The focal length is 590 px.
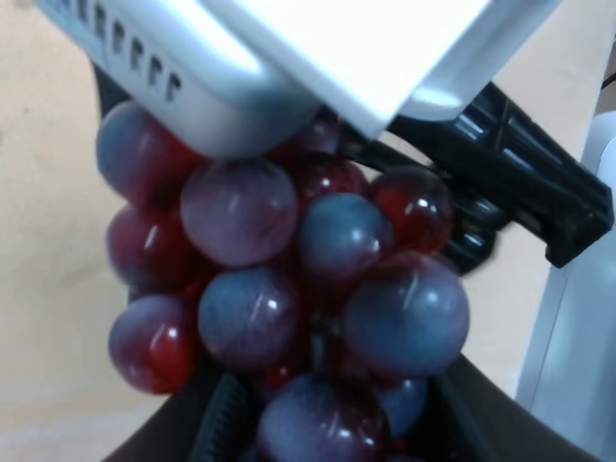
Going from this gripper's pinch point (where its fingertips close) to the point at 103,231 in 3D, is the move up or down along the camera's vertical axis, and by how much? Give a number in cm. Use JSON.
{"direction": "up", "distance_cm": 2.8}

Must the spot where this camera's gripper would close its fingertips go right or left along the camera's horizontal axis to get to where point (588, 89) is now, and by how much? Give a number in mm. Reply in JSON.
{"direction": "right", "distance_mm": 177}

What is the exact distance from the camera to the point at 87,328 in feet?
1.16

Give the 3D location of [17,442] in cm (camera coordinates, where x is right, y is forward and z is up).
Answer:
(-17.1, 34.6, -12.3)

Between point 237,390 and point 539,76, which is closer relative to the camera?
point 237,390

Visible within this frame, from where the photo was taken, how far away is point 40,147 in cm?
35.7

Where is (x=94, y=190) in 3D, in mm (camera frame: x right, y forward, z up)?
(-131, 358, 26)

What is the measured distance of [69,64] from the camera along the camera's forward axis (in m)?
0.36

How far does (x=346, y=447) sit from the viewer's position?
82mm

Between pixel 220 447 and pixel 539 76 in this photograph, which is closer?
pixel 220 447

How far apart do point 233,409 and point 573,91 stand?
1.206 ft

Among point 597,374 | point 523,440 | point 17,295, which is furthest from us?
point 597,374

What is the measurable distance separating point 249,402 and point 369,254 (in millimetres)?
32

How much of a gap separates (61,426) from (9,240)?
0.11m

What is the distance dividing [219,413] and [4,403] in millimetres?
318

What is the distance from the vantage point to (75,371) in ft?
1.15

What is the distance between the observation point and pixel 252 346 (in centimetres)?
8.9

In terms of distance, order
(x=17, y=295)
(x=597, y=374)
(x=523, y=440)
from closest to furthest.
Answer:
1. (x=523, y=440)
2. (x=17, y=295)
3. (x=597, y=374)

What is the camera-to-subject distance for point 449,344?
0.08m

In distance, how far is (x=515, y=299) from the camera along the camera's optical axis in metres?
0.37

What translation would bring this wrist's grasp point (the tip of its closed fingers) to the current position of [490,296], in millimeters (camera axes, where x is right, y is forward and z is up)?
(110, 253, -13)

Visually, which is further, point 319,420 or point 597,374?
point 597,374

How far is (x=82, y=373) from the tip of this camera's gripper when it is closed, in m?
0.28

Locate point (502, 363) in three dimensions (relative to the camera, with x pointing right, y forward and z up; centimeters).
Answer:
(12.1, 37.1, -8.2)

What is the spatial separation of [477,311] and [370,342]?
308 mm

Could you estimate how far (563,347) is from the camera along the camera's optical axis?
1.779 feet
